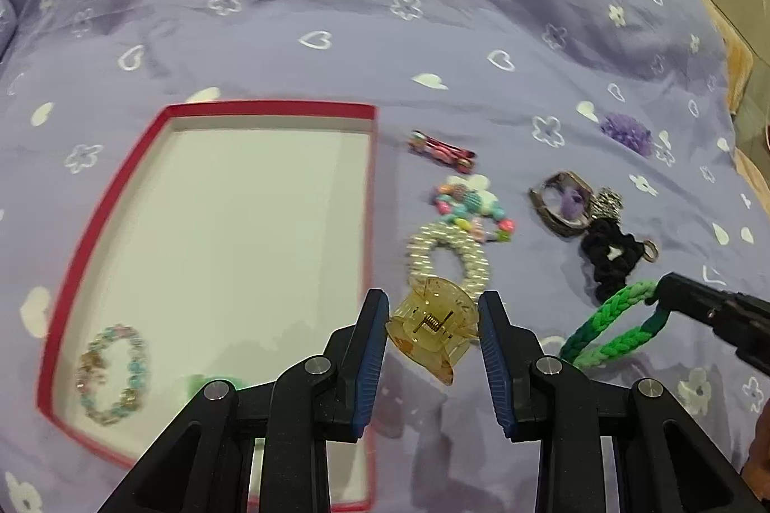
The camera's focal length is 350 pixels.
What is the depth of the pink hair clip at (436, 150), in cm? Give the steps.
True size ≈ 6.2 cm
Edges: (408, 139), (474, 165)
Size in pixels = √((474 − 408)² + (165 − 139)²) = 71 px
Depth = focal length × true size / size in pixels = 350 × 6.2 / 71 = 30.6 cm
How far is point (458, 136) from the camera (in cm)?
31.9
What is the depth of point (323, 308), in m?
0.191
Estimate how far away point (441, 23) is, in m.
0.428
